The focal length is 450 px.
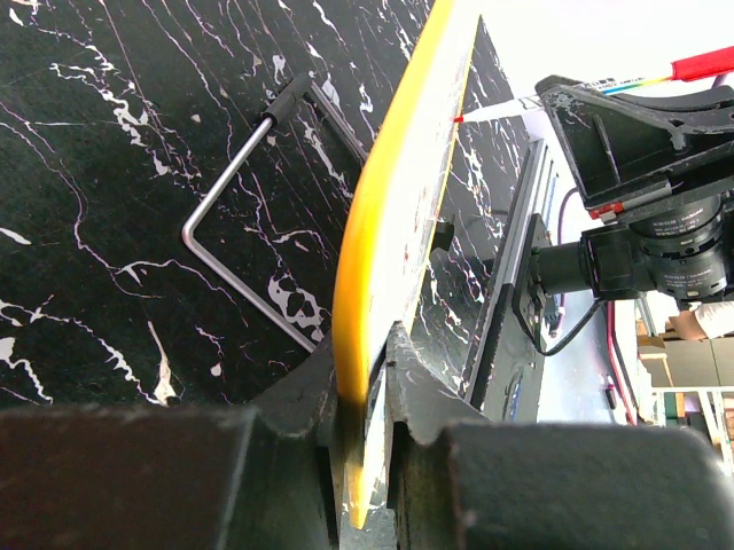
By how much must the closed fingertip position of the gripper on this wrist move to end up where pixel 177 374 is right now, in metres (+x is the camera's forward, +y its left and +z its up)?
(0.045, 0.082, -0.022)

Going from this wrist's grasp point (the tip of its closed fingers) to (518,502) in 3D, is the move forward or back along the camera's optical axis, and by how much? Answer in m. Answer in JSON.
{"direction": "back", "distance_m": 0.116}

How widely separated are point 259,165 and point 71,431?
0.774ft

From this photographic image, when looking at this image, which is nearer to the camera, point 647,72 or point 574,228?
point 647,72

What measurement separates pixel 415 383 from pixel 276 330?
0.153m

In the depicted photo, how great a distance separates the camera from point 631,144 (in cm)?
28.2

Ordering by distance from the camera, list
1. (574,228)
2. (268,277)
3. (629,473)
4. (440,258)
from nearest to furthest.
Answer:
1. (629,473)
2. (268,277)
3. (440,258)
4. (574,228)

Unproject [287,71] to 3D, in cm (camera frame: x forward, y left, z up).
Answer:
(28.4, 5.2, 13.3)

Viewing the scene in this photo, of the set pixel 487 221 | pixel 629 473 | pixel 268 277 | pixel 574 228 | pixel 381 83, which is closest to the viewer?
pixel 629 473

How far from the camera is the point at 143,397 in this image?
18.1 cm

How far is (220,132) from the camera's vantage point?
235 mm

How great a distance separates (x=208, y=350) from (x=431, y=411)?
0.150 meters

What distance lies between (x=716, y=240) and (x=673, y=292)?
56mm

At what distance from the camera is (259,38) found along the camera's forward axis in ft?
0.884

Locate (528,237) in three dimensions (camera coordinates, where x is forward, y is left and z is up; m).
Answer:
(0.590, -0.211, 0.055)

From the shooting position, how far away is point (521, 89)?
0.706 metres

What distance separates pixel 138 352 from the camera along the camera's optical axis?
0.600 ft

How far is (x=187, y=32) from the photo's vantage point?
22.9 cm

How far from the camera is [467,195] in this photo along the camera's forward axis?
1.561 ft

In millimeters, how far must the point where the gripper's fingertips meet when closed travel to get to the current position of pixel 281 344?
105

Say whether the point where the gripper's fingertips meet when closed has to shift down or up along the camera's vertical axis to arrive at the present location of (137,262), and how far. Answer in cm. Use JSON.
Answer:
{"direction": "up", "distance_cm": 2.6}

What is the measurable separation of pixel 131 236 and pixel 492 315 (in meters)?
0.374

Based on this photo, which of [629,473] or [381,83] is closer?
[629,473]

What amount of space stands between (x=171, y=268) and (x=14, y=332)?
0.063m

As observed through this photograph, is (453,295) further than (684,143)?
Yes

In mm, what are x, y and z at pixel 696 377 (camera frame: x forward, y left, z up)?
(3511, -2606, -782)

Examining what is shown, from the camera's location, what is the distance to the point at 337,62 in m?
0.329
